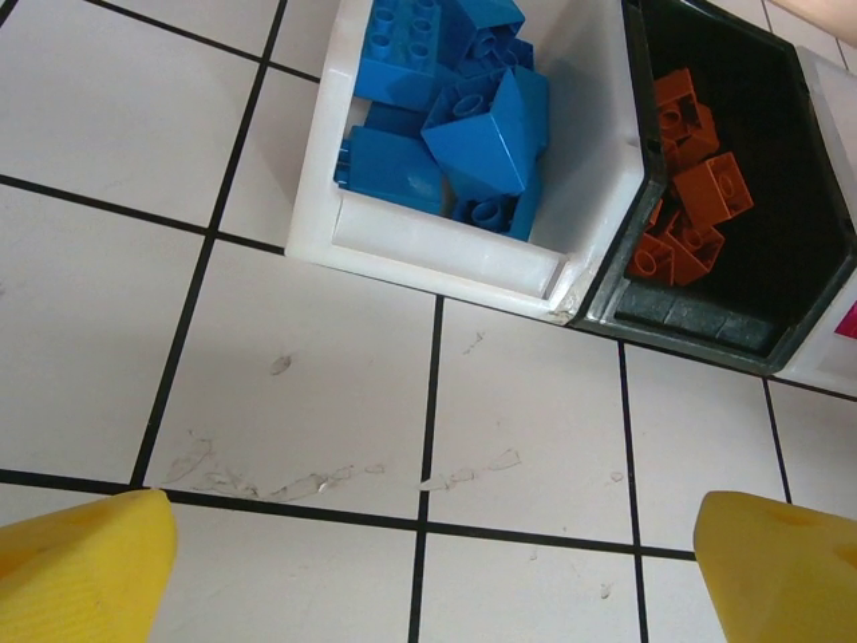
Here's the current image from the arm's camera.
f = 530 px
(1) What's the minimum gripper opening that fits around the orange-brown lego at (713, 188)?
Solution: 3 centimetres
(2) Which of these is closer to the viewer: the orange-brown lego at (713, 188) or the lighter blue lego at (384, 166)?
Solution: The lighter blue lego
